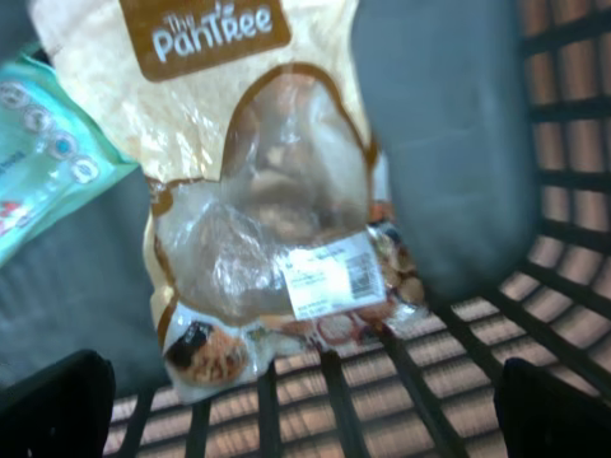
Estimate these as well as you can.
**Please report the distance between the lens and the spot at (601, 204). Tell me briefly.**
Roughly 19.6 centimeters.

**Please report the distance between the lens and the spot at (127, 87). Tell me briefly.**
Roughly 18.5 centimeters.

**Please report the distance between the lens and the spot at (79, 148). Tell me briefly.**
Roughly 20.4 centimeters.

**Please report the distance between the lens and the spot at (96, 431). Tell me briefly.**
Roughly 9.4 centimeters.

